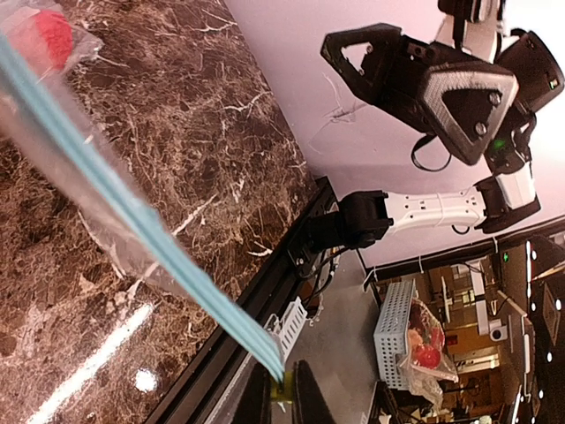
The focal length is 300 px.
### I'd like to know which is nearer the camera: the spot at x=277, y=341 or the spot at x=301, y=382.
The spot at x=301, y=382 is the nearer one.

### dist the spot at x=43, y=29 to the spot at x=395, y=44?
roughly 271 mm

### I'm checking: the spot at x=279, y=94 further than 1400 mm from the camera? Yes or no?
no

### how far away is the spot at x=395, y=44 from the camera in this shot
Depth: 192 mm.

